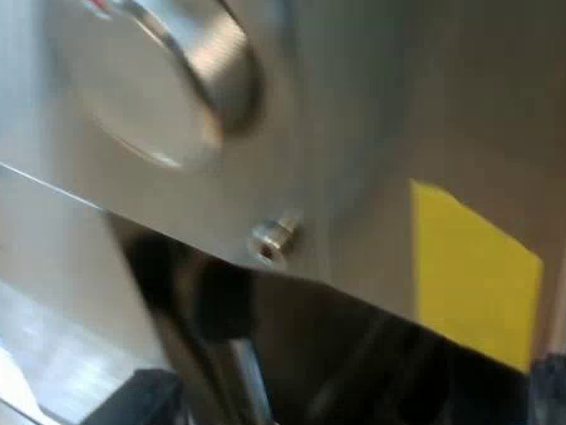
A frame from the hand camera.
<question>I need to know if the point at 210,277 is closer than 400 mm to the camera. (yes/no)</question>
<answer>Yes.</answer>
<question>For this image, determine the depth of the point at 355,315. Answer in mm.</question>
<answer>Approximately 358 mm.</answer>
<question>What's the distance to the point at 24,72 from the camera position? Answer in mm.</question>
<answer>Approximately 183 mm.</answer>
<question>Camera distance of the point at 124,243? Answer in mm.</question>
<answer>Approximately 218 mm.</answer>
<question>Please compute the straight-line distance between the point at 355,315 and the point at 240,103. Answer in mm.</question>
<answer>Approximately 226 mm.</answer>
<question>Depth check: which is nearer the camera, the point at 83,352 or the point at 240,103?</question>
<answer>The point at 240,103.</answer>
